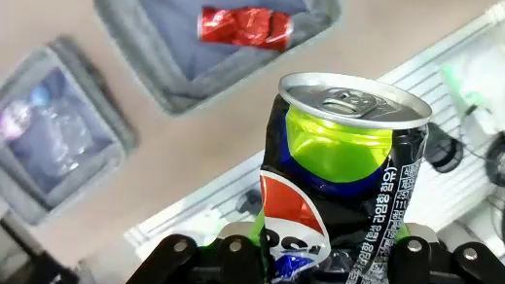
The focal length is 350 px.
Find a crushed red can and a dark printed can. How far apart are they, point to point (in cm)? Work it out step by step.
Crushed red can: pixel (257, 26), depth ≈ 46.3 cm
Dark printed can: pixel (347, 135), depth ≈ 11.0 cm
Offset in the image plane ≈ 14.8 cm
Depth offset = 46.3 - 11.0 = 35.3 cm
Straight-line distance = √(offset in the image plane² + depth offset²) = √(14.8² + 35.3²) = 38.3 cm
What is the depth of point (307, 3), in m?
0.500
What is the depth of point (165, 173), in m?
0.558
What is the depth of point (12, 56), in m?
0.424
